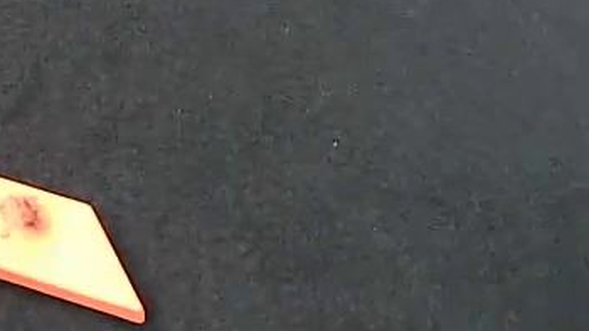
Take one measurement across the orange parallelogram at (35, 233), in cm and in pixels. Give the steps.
Physical size ~ 2.6 cm
Endpoints: (19, 285), (49, 192)
Apparent size = sqrt((49 - 19)**2 + (285 - 192)**2) = 98 px
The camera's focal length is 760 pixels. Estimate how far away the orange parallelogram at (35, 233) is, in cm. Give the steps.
Distance from the camera = focal length * physical size / apparent size = 760 * 2.6 / 98 = 20.2 cm
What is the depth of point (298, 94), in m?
0.24
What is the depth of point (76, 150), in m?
0.22
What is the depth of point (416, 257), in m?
0.21
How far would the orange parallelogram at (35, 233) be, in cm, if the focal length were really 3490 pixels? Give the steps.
Distance from the camera = focal length * physical size / apparent size = 3490 * 2.6 / 98 = 92.6 cm
